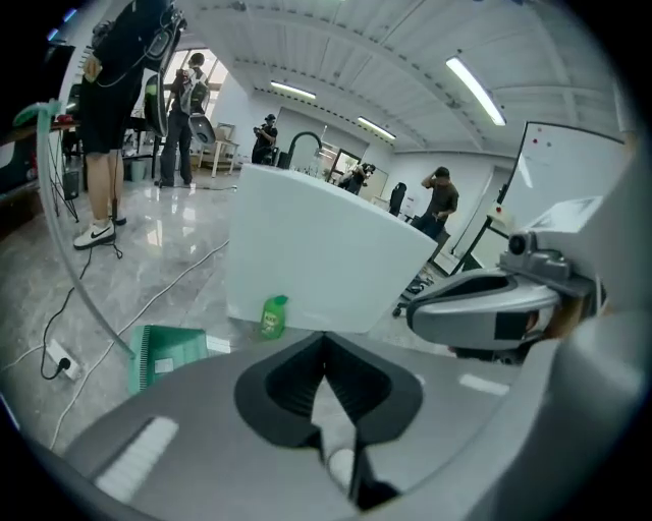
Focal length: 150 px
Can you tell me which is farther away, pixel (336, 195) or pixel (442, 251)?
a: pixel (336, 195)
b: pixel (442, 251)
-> b: pixel (442, 251)
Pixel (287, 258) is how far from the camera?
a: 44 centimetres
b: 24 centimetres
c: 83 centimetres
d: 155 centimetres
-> a: 44 centimetres
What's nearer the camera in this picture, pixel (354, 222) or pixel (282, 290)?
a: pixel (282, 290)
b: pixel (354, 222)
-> b: pixel (354, 222)
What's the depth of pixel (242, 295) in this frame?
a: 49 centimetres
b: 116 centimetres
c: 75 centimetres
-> a: 49 centimetres
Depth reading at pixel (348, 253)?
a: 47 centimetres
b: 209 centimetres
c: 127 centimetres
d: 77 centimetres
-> a: 47 centimetres
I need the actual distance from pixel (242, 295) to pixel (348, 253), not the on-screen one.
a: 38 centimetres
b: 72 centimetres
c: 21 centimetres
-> a: 38 centimetres
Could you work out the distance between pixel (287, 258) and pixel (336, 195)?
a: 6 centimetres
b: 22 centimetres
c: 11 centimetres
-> b: 22 centimetres
